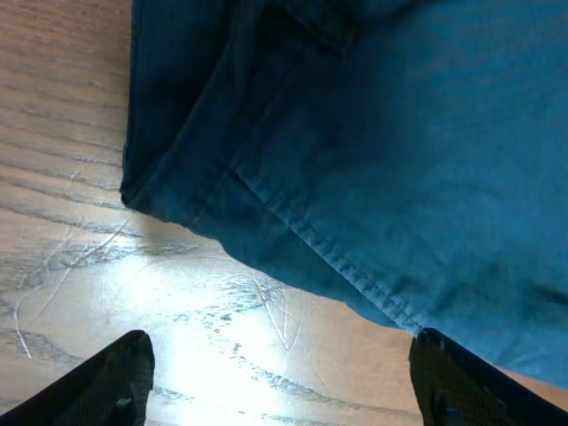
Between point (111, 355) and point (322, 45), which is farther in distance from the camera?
point (322, 45)

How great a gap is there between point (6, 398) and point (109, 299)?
59 millimetres

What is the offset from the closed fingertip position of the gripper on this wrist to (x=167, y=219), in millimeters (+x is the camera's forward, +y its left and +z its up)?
(39, 40, 32)

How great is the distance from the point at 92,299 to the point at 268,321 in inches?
2.88

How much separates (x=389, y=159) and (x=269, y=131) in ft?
0.17

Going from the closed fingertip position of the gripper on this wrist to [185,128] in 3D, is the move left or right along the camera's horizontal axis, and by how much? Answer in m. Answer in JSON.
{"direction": "left", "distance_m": 0.032}

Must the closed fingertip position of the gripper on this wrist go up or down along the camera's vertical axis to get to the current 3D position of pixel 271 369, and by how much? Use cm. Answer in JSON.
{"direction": "down", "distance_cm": 3.9}

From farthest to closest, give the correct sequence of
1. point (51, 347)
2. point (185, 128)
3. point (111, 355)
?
point (51, 347), point (185, 128), point (111, 355)

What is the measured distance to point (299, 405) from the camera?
0.18 meters

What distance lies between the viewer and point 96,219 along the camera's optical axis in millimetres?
147

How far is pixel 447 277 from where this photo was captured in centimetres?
17.1

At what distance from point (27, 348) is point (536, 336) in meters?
0.23

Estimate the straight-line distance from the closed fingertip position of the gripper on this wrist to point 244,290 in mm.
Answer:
72

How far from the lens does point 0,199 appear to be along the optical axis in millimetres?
139

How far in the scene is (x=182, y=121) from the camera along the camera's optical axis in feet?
0.43

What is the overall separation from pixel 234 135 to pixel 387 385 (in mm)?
145

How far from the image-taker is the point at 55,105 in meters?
0.14

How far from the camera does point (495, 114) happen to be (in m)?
0.16

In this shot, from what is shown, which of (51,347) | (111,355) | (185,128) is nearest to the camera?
(111,355)

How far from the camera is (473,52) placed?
0.15m

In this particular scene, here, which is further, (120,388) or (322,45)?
(322,45)

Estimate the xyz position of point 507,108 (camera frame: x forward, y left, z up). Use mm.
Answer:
(164, -96, 45)

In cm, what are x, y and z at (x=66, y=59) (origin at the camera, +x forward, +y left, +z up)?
(13.3, 7.6, 5.4)

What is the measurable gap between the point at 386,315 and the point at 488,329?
0.05 m

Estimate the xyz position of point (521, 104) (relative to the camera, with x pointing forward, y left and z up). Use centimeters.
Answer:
(16.4, -10.2, 4.7)

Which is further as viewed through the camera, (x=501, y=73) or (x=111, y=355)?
(x=501, y=73)

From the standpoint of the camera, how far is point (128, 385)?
8.1 centimetres
